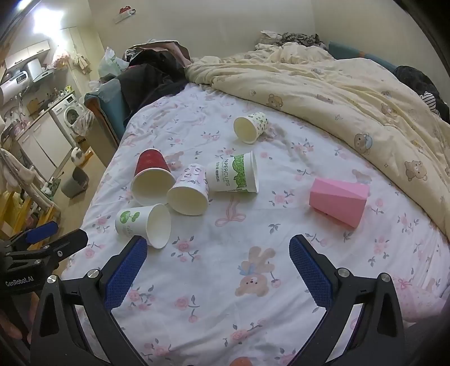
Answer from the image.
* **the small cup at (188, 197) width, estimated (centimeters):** 6.1
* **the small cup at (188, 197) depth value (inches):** 10.8
